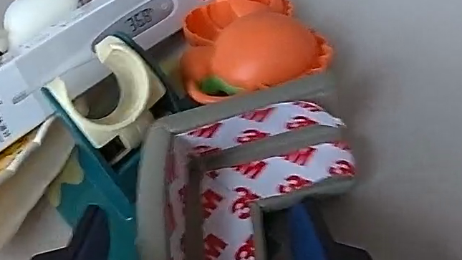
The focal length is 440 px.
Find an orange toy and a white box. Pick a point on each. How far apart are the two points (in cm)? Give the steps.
Orange toy: pixel (247, 43), depth ≈ 14.5 cm
White box: pixel (1, 104), depth ≈ 15.2 cm
Gap in the image plane ≈ 9.2 cm
Depth gap = 15.2 - 14.5 = 0.7 cm
Total distance = sqrt(gap in the image plane^2 + depth gap^2) = sqrt(9.2^2 + 0.7^2) = 9.2 cm
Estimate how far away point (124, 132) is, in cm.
13.1
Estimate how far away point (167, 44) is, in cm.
20.8
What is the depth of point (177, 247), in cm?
10.8
